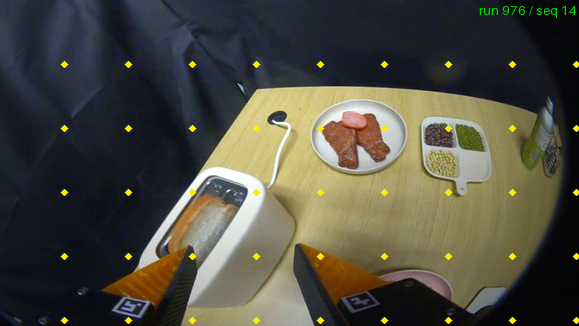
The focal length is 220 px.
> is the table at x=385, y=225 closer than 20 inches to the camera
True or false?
true
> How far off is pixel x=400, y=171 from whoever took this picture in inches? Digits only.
15.0
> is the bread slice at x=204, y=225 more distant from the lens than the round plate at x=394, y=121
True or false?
false
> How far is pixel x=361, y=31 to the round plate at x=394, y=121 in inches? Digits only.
13.2
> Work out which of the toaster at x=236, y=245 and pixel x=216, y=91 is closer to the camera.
toaster at x=236, y=245
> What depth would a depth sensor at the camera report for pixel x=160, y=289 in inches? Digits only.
2.9
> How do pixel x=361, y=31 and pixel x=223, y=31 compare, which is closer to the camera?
pixel x=361, y=31
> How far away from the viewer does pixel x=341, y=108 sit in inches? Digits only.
19.9
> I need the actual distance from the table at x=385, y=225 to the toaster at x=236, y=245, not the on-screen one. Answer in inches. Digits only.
9.5
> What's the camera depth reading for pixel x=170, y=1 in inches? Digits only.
22.7
